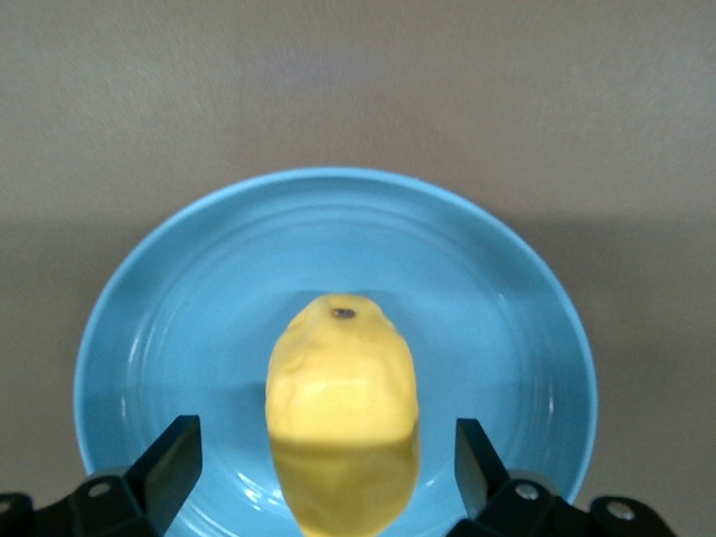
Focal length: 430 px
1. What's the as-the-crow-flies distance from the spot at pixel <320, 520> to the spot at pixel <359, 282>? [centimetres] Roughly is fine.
8 cm
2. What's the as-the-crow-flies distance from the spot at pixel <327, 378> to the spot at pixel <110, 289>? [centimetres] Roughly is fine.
8 cm
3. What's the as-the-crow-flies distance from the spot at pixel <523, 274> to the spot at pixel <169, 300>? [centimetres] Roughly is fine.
13 cm
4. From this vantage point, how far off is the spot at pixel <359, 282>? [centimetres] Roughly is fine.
17 cm
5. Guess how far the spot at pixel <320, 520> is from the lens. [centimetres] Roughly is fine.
13 cm
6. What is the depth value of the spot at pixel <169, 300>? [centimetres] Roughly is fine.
17 cm
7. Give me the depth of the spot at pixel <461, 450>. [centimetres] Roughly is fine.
14 cm
